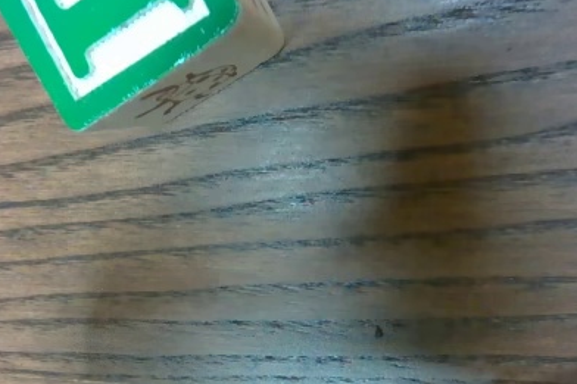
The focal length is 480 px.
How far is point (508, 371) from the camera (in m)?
0.094
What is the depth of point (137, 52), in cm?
6.3
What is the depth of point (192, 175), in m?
0.099
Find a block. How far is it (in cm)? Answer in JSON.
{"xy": [133, 50], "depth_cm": 6.3}
